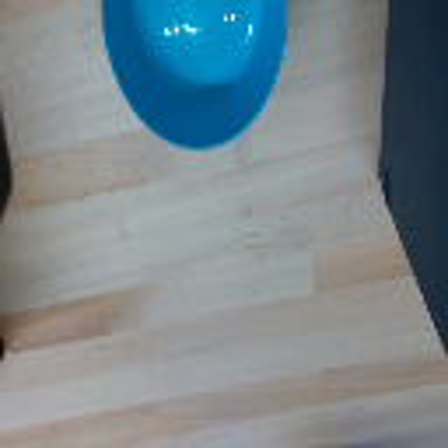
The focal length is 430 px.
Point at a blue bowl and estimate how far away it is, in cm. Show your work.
Location: (194, 61)
Opposite edges: (117, 75), (274, 75)
Size in pixels = 274 - 117 = 157 px
True size ≈ 11.3 cm
Distance = focal length * true size / size in pixels = 430 * 11.3 / 157 = 30.9 cm
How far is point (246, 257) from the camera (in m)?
0.389
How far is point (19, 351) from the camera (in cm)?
42.2
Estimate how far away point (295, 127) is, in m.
0.351
